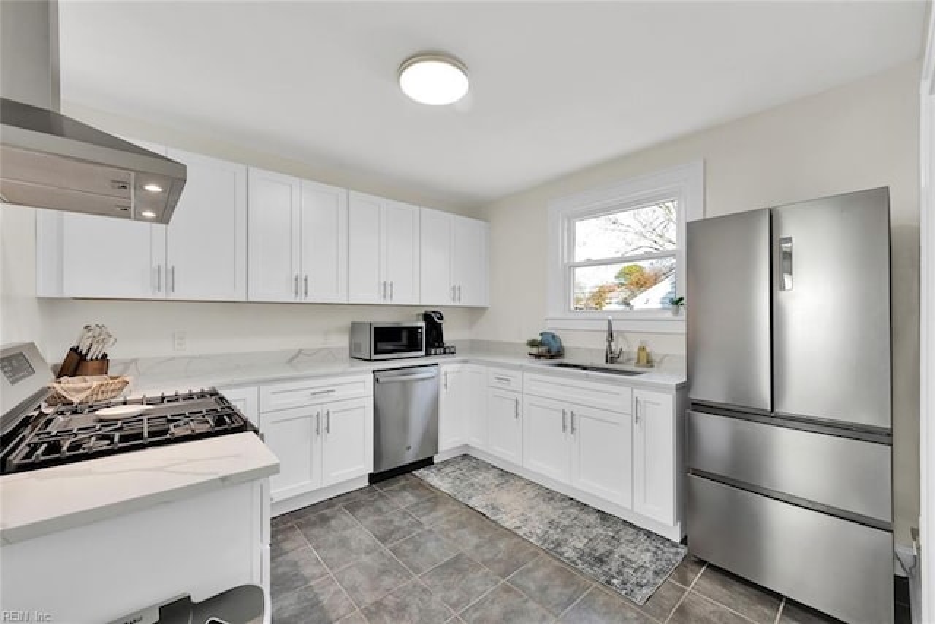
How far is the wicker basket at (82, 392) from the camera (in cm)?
168.2
